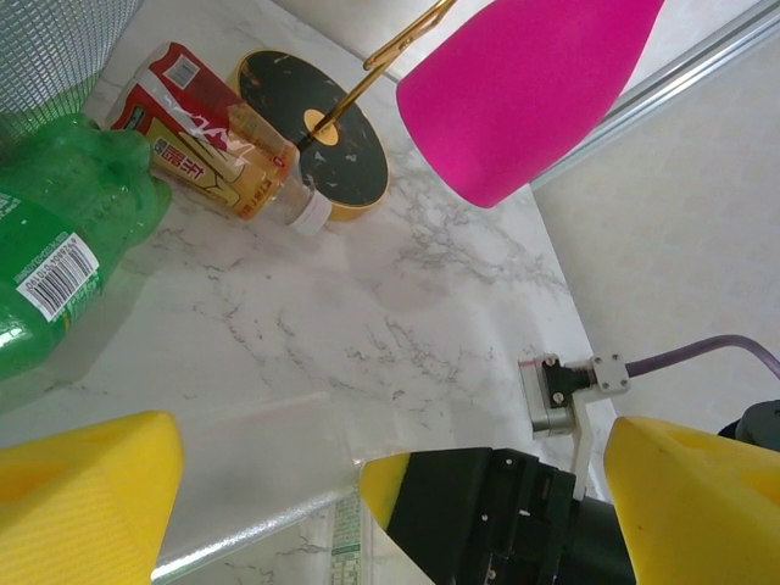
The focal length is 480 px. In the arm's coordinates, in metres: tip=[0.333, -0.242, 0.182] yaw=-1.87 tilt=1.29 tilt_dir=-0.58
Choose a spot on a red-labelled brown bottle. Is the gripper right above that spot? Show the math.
Red-labelled brown bottle: pixel (207, 146)
Spot straight below the gripper: (103, 541)
Offset right in the picture ≈ -0.029 m (measured in the arm's xy plane; from this camera angle, the point appears right of the landing spot)
Offset up in the picture ≈ 0.186 m
Picture right, in the arm's axes = (cos(yaw), sin(yaw)) = (cos(-1.87), sin(-1.87)) = (-0.295, -0.956)
Picture up, in the arm's axes = (-sin(yaw), cos(yaw)) = (0.956, -0.295)
Move = offset right × picture right + offset up × picture up = -0.029 × (-0.295, -0.956) + 0.186 × (0.956, -0.295) = (0.186, -0.027) m
Goal = tip + move = (0.333, -0.242) + (0.186, -0.027) = (0.519, -0.269) m
Length of the move = √(0.186² + (-0.027)²) = 0.188 m
Lined up (within 0.02 m)? 0.188 ≥ 0.02, so no
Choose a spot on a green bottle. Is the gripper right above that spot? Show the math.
Green bottle: pixel (62, 245)
Spot straight below the gripper: (103, 541)
Offset right in the picture ≈ -0.064 m
Offset up in the picture ≈ 0.082 m
Picture right, in the arm's axes = (cos(yaw), sin(yaw)) = (cos(-1.87), sin(-1.87)) = (-0.295, -0.956)
Picture up, in the arm's axes = (-sin(yaw), cos(yaw)) = (0.956, -0.295)
Move = offset right × picture right + offset up × picture up = -0.064 × (-0.295, -0.956) + 0.082 × (0.956, -0.295) = (0.097, 0.037) m
Goal = tip + move = (0.333, -0.242) + (0.097, 0.037) = (0.430, -0.205) m
Length of the move = √(0.097² + 0.037²) = 0.104 m
Lined up (within 0.02 m)? 0.104 ≥ 0.02, so no
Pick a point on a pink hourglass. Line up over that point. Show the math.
Pink hourglass: pixel (536, 87)
Spot straight below the gripper: (103, 541)
Offset right in the picture ≈ 0.050 m
Offset up in the picture ≈ 0.154 m
Picture right, in the arm's axes = (cos(yaw), sin(yaw)) = (cos(-1.87), sin(-1.87)) = (-0.295, -0.956)
Picture up, in the arm's axes = (-sin(yaw), cos(yaw)) = (0.956, -0.295)
Move = offset right × picture right + offset up × picture up = 0.050 × (-0.295, -0.956) + 0.154 × (0.956, -0.295) = (0.132, -0.093) m
Goal = tip + move = (0.333, -0.242) + (0.132, -0.093) = (0.465, -0.335) m
Length of the move = √(0.132² + (-0.093)²) = 0.161 m
Lined up before the move (within 0.02 m)? 0.161 ≥ 0.02, so no
